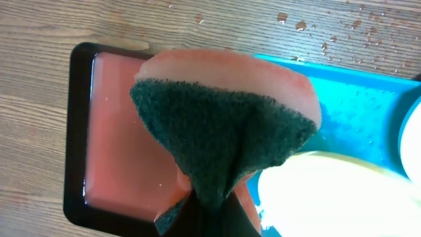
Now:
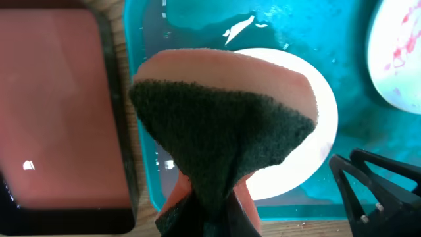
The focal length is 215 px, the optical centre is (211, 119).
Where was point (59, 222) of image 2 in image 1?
[113, 223]
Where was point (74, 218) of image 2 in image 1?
[125, 224]
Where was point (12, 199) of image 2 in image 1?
[84, 193]
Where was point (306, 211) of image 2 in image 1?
out of view
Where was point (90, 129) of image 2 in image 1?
[166, 152]
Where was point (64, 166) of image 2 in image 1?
[134, 176]
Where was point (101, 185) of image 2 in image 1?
[156, 200]
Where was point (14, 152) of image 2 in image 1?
[101, 156]
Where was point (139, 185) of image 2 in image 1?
hidden
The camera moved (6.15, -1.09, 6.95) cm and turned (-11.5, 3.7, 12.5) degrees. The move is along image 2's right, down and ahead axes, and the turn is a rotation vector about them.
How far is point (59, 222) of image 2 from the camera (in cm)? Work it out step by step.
Same point in image 1: (113, 223)
Lens distortion: small
Corrected for the turn = (113, 223) rotated by (11.5, -3.7, -12.5) degrees = (124, 195)
Parallax in x = 124 - 59 = 65 px
Pixels from centre = 124 - 211 = -87 px
Depth = (focal length * move right - pixels from centre * move ahead) / parallax = (215 * 6.15 - (-87) * 6.95) / 65 = (1322.25 - (-604.65)) / 65 = 1926.9 / 65 = 29.6 cm
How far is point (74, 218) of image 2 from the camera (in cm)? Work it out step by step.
Same point in image 1: (125, 224)
Lens distortion: small
Corrected for the turn = (125, 224) rotated by (11.5, -3.7, -12.5) degrees = (135, 193)
Parallax in x = 135 - 74 = 61 px
Pixels from centre = 135 - 211 = -76 px
Depth = (focal length * move right - pixels from centre * move ahead) / parallax = (215 * 6.15 - (-76) * 6.95) / 61 = (1322.25 - (-528.2)) / 61 = 1850.45 / 61 = 30.3 cm
